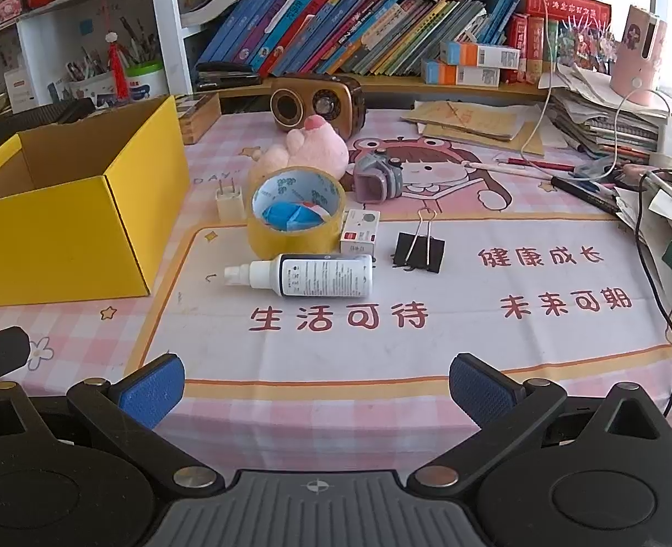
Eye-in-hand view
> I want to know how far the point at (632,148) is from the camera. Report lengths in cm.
50.4 centimetres
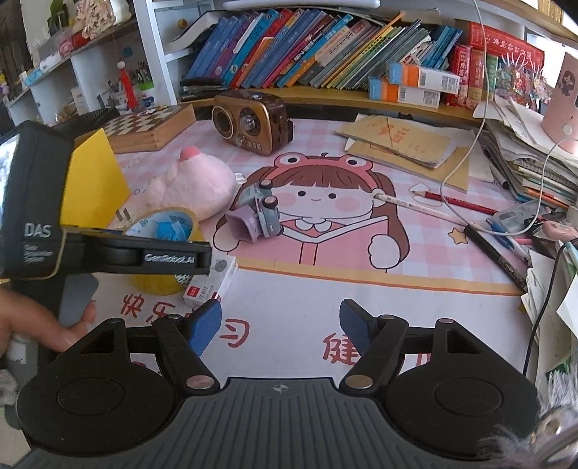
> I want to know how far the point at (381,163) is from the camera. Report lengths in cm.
35.9 centimetres
